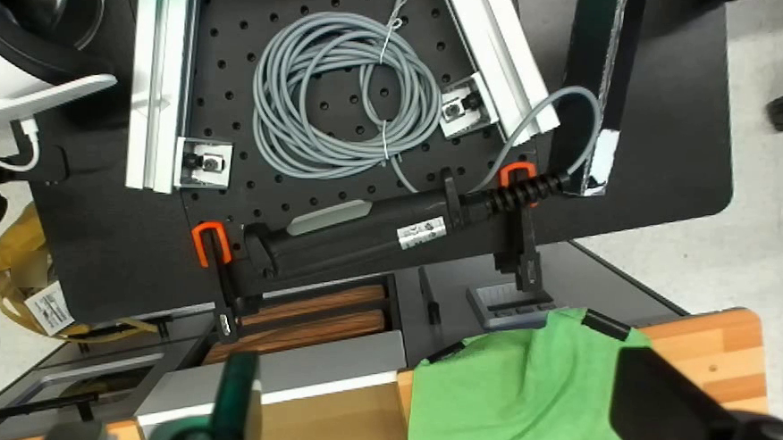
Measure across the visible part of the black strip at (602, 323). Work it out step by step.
True size ≈ 5.1 cm
Opposite edges: (584, 316), (628, 335)
Size in pixels = sqrt((628 - 584)^2 + (335 - 316)^2) = 48 px
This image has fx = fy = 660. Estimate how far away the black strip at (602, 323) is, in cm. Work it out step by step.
Depth = focal length * true size / size in pixels = 660 * 5.1 / 48 = 70.1 cm
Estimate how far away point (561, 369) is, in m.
0.759
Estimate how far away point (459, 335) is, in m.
0.840
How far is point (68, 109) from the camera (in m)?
0.715
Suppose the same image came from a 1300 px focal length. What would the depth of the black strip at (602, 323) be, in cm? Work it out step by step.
Depth = focal length * true size / size in pixels = 1300 * 5.1 / 48 = 138.1 cm
